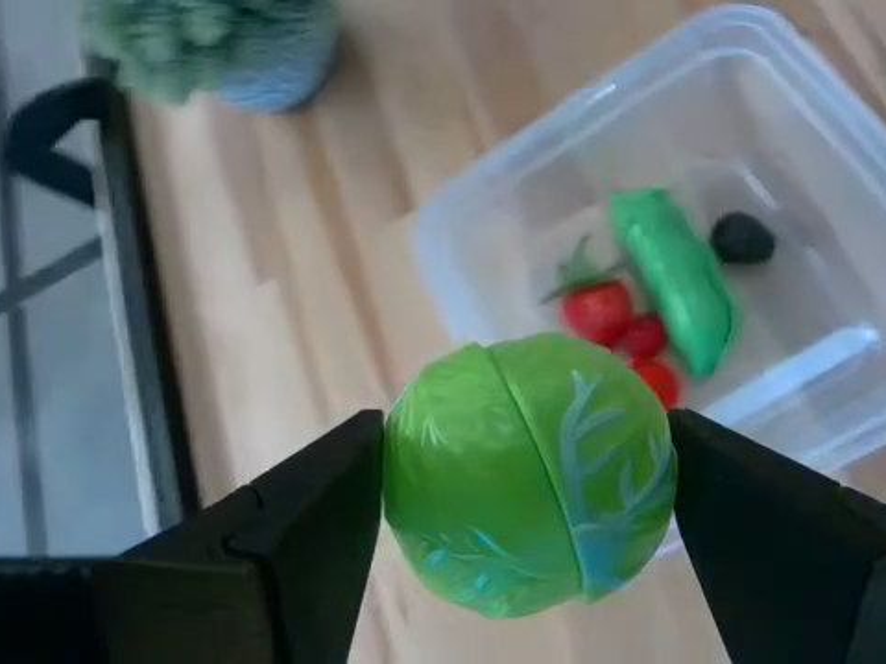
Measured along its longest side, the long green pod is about 8 centimeters.
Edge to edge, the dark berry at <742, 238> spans 3 centimeters.
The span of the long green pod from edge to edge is 3 centimeters.
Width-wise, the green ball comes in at 5 centimeters.
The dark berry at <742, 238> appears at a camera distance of 26 centimeters.
